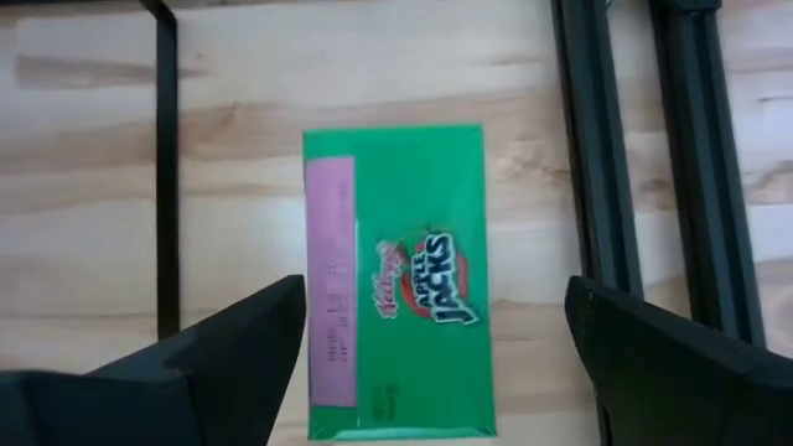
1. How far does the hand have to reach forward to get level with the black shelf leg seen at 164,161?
Approx. 117 millimeters
